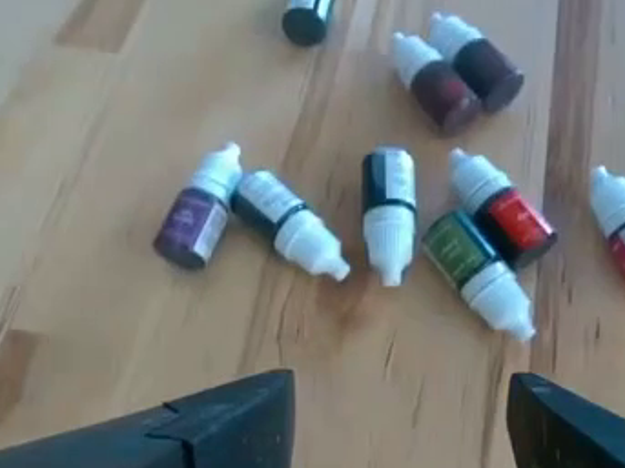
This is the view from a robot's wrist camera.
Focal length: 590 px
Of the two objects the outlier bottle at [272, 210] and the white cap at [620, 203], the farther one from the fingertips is the white cap.
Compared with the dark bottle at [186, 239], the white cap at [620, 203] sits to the right in the photo.
